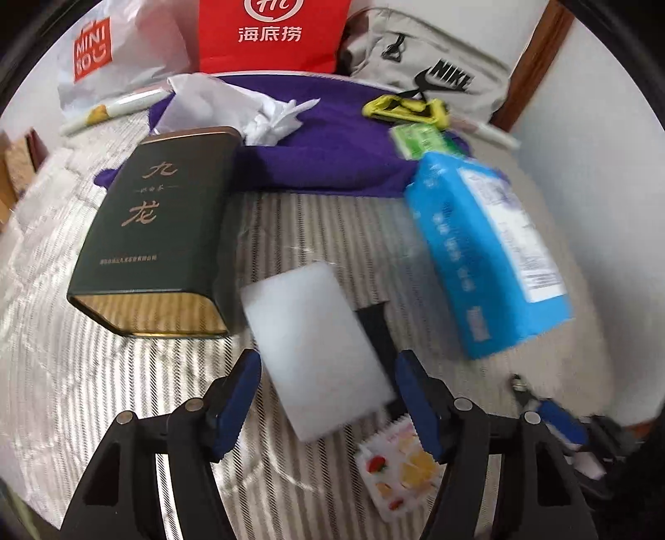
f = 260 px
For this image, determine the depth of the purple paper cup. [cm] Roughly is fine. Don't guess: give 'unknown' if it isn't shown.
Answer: unknown
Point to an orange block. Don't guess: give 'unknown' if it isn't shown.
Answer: unknown
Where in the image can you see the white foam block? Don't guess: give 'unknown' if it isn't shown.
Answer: (x=316, y=348)
